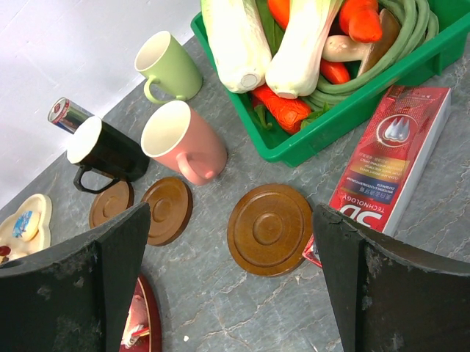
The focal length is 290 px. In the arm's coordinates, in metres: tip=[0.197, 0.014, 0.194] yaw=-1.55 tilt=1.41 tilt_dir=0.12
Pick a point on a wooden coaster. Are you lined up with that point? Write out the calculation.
Wooden coaster: at (269, 224)
Spot straight below the gripper: (330, 267)
Offset right in the image ≈ -0.059 m
Offset up in the image ≈ 0.056 m
Image right, in the arm's axes = (cos(yaw), sin(yaw)) = (cos(-1.55), sin(-1.55)) = (0.021, -1.000)
Image up, in the arm's axes = (-sin(yaw), cos(yaw)) = (1.000, 0.021)
Move = offset right × image right + offset up × image up = -0.059 × (0.021, -1.000) + 0.056 × (1.000, 0.021) = (0.055, 0.060) m
Target = tip + move = (0.197, 0.014) + (0.055, 0.060) = (0.252, 0.074) m
Distance to move = √(0.055² + 0.060²) = 0.081 m
Lined up (within 0.02 m)? 0.081 ≥ 0.02, so no
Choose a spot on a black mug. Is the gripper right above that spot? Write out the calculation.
Black mug: at (98, 148)
Spot straight below the gripper: (330, 267)
Offset right in the image ≈ -0.285 m
Offset up in the image ≈ 0.192 m
Image right, in the arm's axes = (cos(yaw), sin(yaw)) = (cos(-1.55), sin(-1.55)) = (0.021, -1.000)
Image up, in the arm's axes = (-sin(yaw), cos(yaw)) = (1.000, 0.021)
Move = offset right × image right + offset up × image up = -0.285 × (0.021, -1.000) + 0.192 × (1.000, 0.021) = (0.186, 0.289) m
Target = tip + move = (0.197, 0.014) + (0.186, 0.289) = (0.383, 0.303) m
Distance to move = √(0.186² + 0.289²) = 0.344 m
Lined up (within 0.02 m)? 0.344 ≥ 0.02, so no
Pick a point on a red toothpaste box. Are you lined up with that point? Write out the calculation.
Red toothpaste box: at (380, 176)
Spot straight below the gripper: (330, 267)
Offset right in the image ≈ 0.068 m
Offset up in the image ≈ 0.067 m
Image right, in the arm's axes = (cos(yaw), sin(yaw)) = (cos(-1.55), sin(-1.55)) = (0.021, -1.000)
Image up, in the arm's axes = (-sin(yaw), cos(yaw)) = (1.000, 0.021)
Move = offset right × image right + offset up × image up = 0.068 × (0.021, -1.000) + 0.067 × (1.000, 0.021) = (0.068, -0.067) m
Target = tip + move = (0.197, 0.014) + (0.068, -0.067) = (0.265, -0.053) m
Distance to move = √(0.068² + (-0.067)²) = 0.095 m
Lined up (within 0.02 m)? 0.095 ≥ 0.02, so no
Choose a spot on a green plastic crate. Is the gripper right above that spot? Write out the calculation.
Green plastic crate: at (433, 56)
Spot straight below the gripper: (330, 267)
Offset right in the image ≈ 0.143 m
Offset up in the image ≈ 0.175 m
Image right, in the arm's axes = (cos(yaw), sin(yaw)) = (cos(-1.55), sin(-1.55)) = (0.021, -1.000)
Image up, in the arm's axes = (-sin(yaw), cos(yaw)) = (1.000, 0.021)
Move = offset right × image right + offset up × image up = 0.143 × (0.021, -1.000) + 0.175 × (1.000, 0.021) = (0.178, -0.139) m
Target = tip + move = (0.197, 0.014) + (0.178, -0.139) = (0.375, -0.125) m
Distance to move = √(0.178² + (-0.139)²) = 0.226 m
Lined up (within 0.02 m)? 0.226 ≥ 0.02, so no
